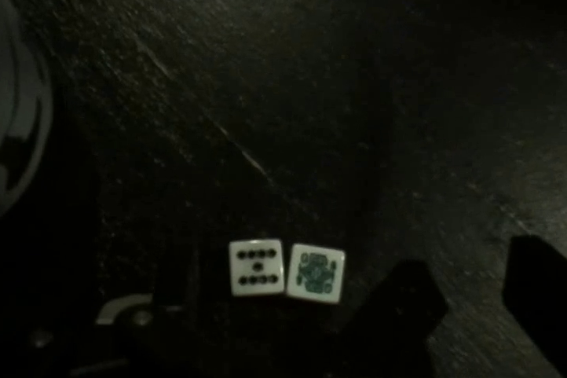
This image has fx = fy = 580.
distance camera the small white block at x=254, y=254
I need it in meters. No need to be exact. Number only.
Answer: 0.17
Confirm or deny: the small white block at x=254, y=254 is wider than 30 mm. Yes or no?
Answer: no
